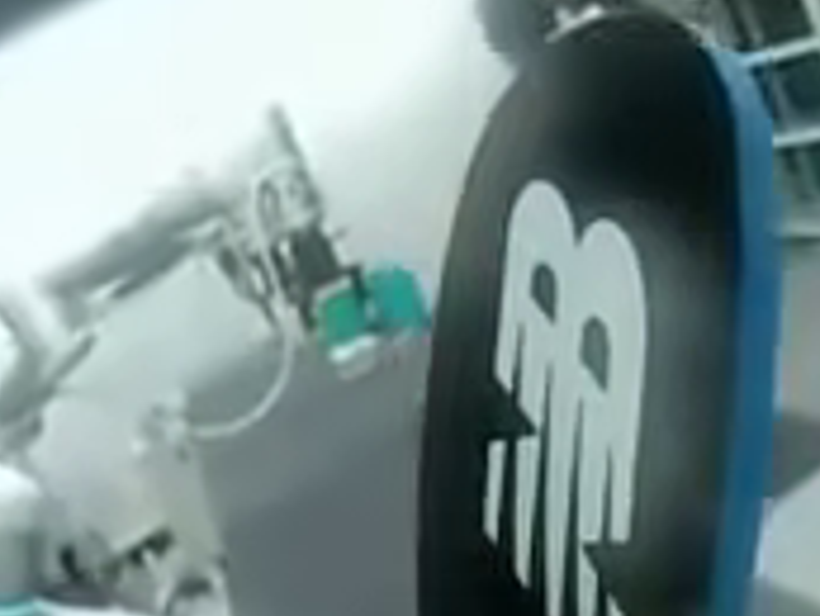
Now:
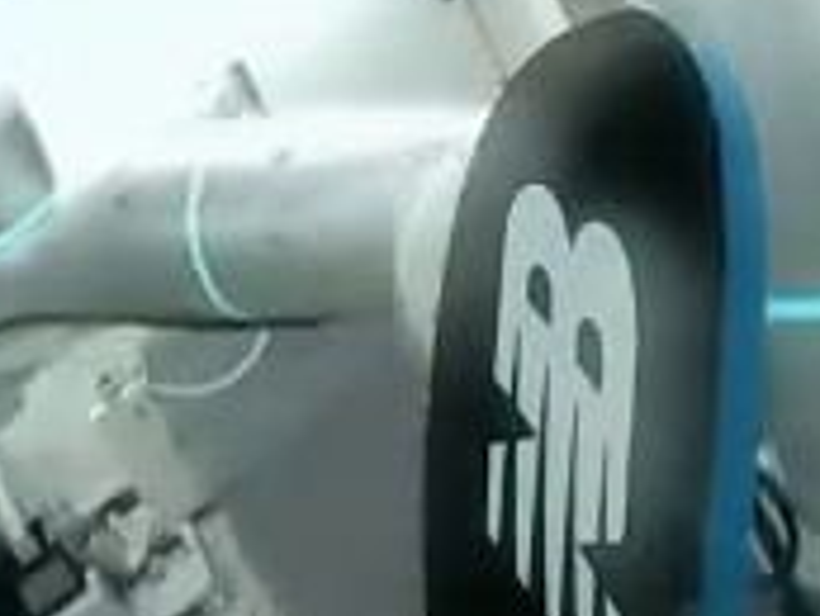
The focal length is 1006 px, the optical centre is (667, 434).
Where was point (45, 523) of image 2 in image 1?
[75, 554]
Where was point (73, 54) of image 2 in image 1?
[140, 88]
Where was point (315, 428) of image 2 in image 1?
[329, 482]
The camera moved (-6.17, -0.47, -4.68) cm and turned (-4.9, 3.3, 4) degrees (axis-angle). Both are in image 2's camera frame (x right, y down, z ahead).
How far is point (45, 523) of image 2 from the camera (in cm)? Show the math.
Match in image 1: (75, 554)
Lens distortion: too large to triangulate
Depth: about 331.4 cm
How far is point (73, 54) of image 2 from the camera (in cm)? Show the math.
Match in image 1: (140, 88)
Lens distortion: too large to triangulate
Depth: about 371.6 cm
